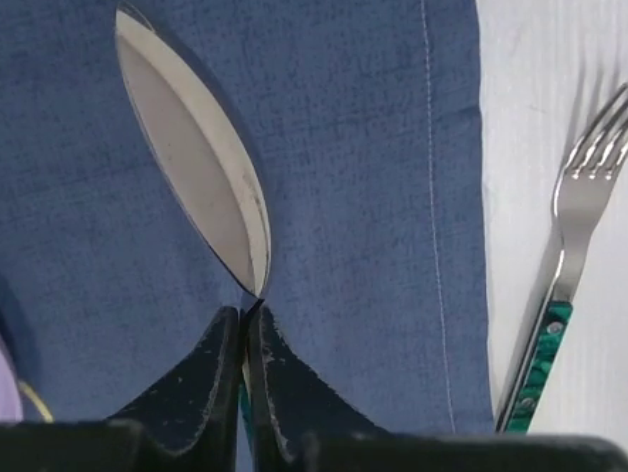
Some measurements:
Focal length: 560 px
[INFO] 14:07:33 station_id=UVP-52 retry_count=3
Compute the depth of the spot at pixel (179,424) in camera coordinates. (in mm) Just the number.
73
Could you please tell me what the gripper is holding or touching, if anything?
A utensil with a leaf-shaped metal head
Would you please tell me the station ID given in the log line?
The station ID is UVP-52.
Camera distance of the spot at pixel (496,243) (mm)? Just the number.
252
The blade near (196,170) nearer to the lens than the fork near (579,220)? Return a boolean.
true
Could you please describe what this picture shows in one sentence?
A dark gripper is at a utensil with a broad, leaf-shaped metal head over a blue cloth, with a green-handled fork lying on a white surface to the right.
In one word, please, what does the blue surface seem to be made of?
Fabric
